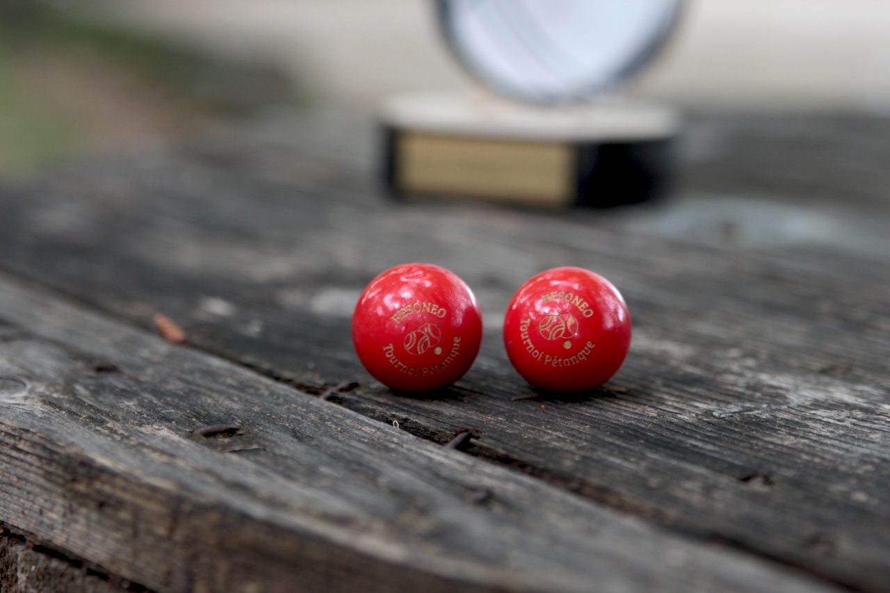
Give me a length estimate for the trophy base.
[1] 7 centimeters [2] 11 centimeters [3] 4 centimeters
2
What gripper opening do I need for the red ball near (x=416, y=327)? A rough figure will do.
3 centimeters
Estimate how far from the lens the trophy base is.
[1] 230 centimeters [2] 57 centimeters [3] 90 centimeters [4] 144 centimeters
2
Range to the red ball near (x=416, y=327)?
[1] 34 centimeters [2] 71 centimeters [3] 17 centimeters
1
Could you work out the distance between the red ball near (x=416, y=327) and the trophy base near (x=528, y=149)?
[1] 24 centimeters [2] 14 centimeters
1
